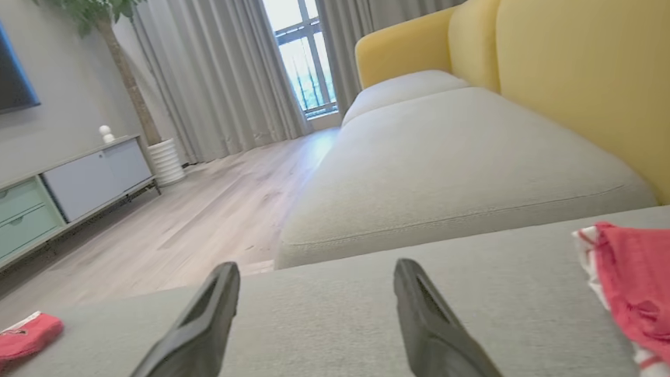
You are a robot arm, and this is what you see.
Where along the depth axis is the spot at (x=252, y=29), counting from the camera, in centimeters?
367.5 centimeters

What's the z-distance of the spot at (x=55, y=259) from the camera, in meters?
2.131 meters

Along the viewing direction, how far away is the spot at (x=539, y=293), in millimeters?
281 millimeters

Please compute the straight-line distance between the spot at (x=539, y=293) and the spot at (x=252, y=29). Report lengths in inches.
150.6 inches

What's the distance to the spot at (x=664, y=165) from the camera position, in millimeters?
537 millimeters

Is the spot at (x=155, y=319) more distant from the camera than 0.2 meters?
yes

